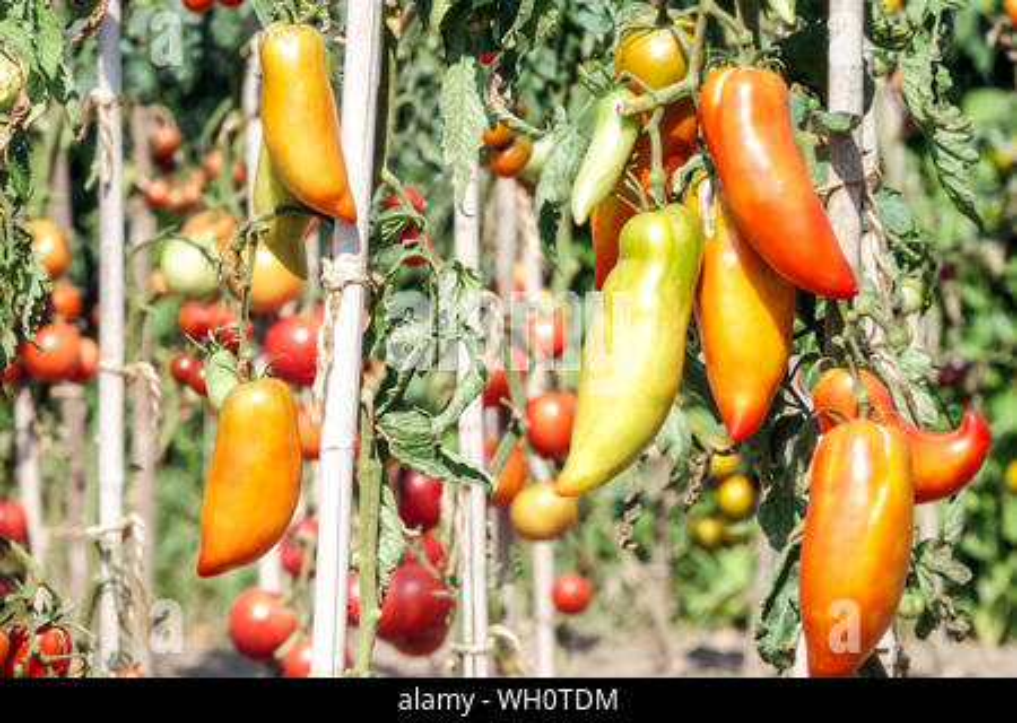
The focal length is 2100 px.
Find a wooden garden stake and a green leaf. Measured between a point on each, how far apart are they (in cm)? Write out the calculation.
Wooden garden stake: pixel (473, 457), depth: about 163.5 cm
Green leaf: pixel (462, 120), depth: about 131.7 cm
Gap across the image: about 22.6 cm
Depth gap = 163.5 - 131.7 = 31.8 cm
Total distance = sqrt(gap across the image^2 + depth gap^2) = sqrt(22.6^2 + 31.8^2) = 39.0 cm
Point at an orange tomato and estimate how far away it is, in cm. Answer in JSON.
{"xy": [249, 477], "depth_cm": 124.6}
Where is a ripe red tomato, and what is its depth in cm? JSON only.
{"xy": [414, 608], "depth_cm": 173.2}
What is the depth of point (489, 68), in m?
1.354
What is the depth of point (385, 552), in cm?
132.0
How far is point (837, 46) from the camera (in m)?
1.277
